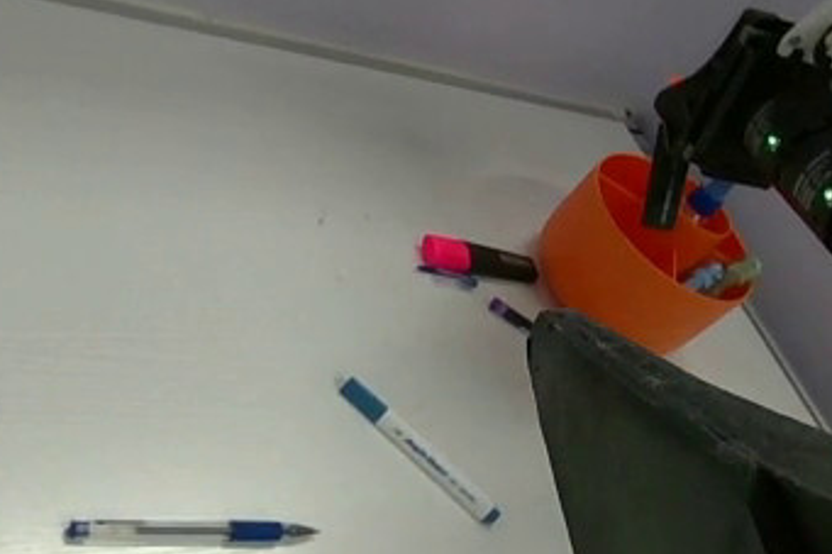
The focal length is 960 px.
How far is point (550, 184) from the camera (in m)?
0.874
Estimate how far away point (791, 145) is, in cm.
50.9
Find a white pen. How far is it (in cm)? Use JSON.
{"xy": [355, 391], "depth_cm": 59.0}
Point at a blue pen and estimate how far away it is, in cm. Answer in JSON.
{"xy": [267, 533], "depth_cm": 49.7}
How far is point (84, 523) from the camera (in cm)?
45.7
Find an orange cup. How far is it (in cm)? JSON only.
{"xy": [613, 269], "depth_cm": 69.5}
